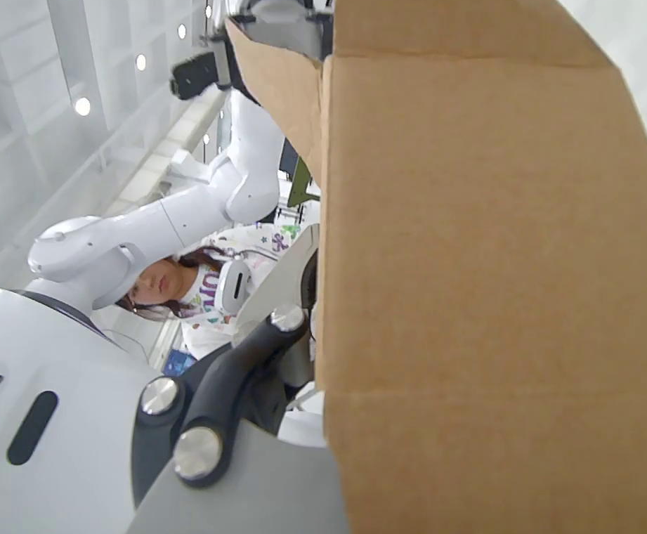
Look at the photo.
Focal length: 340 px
Could you figure out which of the surface at [60, 454] and the surface at [119, 37] is farther away? Tell me briefly.
That would be the surface at [119, 37].
Order the surface at [45, 531] and the surface at [492, 83] by distance to the camera: which is closest? Tell me briefly.
The closer one is the surface at [492, 83].
Please determine whether the surface at [505, 277] is closer to the camera than the surface at [62, 289].
Yes
